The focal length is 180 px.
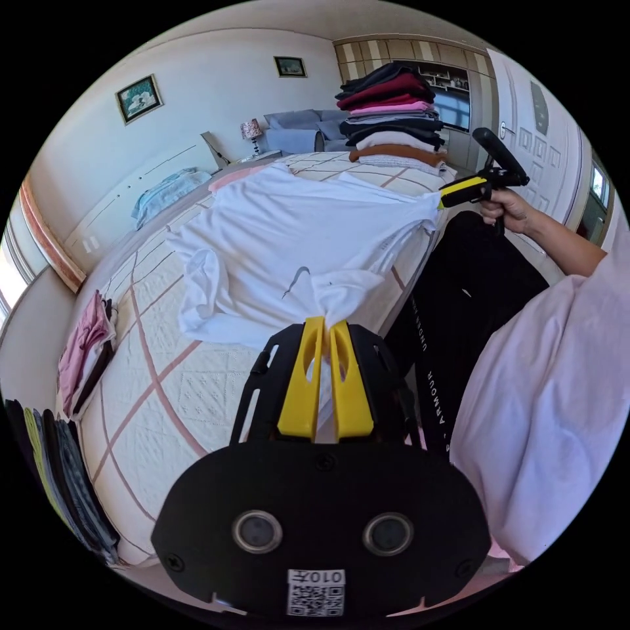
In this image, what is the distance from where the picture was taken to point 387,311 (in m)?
0.334

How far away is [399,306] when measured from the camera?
36.3 centimetres

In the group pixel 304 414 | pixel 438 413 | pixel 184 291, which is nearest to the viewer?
pixel 304 414

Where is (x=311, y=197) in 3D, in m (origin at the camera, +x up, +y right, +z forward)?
(0.350, -0.018, 0.455)

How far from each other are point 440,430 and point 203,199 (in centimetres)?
140.2

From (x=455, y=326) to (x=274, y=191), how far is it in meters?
0.674

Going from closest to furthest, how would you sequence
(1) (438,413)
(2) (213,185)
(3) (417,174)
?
1. (1) (438,413)
2. (3) (417,174)
3. (2) (213,185)

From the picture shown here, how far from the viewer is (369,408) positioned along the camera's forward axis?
0.224 ft

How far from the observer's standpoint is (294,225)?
38.3 centimetres

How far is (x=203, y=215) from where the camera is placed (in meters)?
0.601

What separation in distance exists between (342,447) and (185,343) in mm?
303

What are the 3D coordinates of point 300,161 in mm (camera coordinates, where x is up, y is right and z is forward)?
(995, -104, 885)

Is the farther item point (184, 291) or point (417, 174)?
point (417, 174)

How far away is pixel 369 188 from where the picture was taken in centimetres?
44.7

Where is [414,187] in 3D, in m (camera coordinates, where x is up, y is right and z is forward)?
(0.448, 0.324, 0.468)

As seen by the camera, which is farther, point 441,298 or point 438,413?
point 441,298

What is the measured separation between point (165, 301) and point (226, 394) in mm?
293

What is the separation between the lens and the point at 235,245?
384mm

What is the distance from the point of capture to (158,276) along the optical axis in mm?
414

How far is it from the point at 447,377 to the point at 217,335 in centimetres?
39.6

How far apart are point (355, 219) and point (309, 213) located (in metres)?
0.115

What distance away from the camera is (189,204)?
899mm

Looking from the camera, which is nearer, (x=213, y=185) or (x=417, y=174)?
(x=417, y=174)
